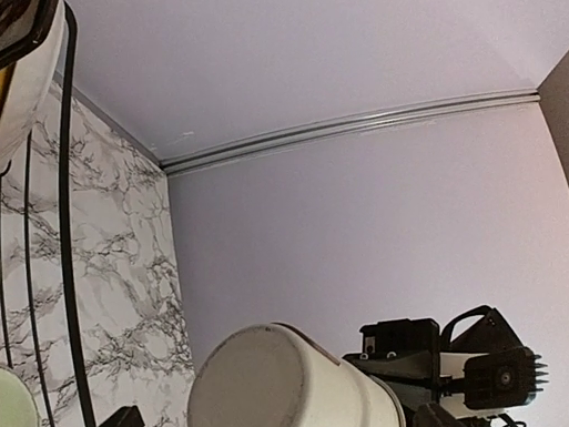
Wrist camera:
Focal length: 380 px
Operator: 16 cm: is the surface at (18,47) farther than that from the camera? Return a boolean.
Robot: false
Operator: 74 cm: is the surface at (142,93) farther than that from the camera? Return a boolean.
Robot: false
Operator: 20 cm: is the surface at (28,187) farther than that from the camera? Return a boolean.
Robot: true
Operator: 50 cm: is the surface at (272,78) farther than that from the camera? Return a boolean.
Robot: true
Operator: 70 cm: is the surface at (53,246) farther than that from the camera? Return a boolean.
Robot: false
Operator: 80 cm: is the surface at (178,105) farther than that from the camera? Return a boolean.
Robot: false
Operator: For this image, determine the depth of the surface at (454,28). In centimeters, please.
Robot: 55.0
